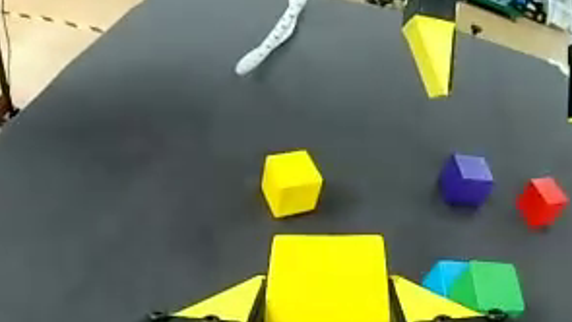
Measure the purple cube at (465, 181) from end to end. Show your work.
Real size ≈ 4.1 cm
Opposite edges: (463, 206), (469, 156)
Apparent size = √((469 − 463)² + (206 − 156)²) = 50 px
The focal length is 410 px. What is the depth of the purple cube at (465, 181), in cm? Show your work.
Distance = focal length × real size / apparent size = 410 × 4.1 / 50 = 33.6 cm
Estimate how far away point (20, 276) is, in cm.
17.5
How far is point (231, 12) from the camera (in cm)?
49.7
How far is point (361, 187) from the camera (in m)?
0.313
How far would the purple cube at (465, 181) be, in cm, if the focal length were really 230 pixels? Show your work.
Distance = focal length × real size / apparent size = 230 × 4.1 / 50 = 18.9 cm
